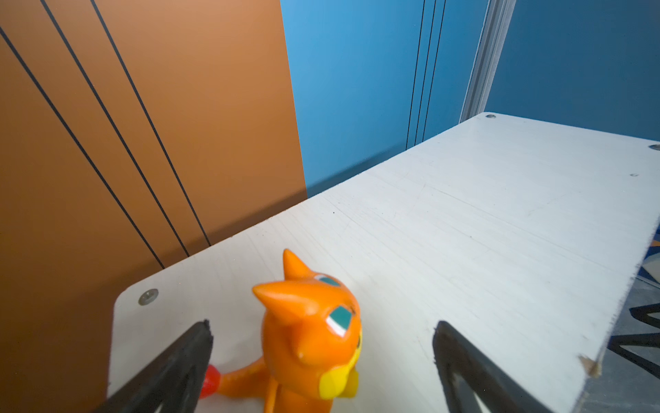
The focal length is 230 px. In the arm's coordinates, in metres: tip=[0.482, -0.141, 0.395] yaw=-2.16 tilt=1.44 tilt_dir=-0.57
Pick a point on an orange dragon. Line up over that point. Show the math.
Orange dragon: at (310, 332)
Where the gripper would land: (319, 336)
Error right in the image ≈ -0.001 m
Error up in the image ≈ -0.011 m
Image right, in the arm's axes = (cos(yaw), sin(yaw)) = (cos(-2.16), sin(-2.16)) = (-0.556, -0.831)
Image up, in the arm's axes = (-sin(yaw), cos(yaw)) = (0.831, -0.556)
Move = error right × image right + error up × image up = -0.001 × (-0.556, -0.831) + (-0.011) × (0.831, -0.556) = (-0.009, 0.007) m
Goal = tip + move = (0.482, -0.141) + (-0.009, 0.007) = (0.473, -0.134) m
Distance to move = √((-0.009)² + 0.007²) = 0.011 m
Lined up before the move (within 0.02 m)? 0.011 < 0.02, so yes
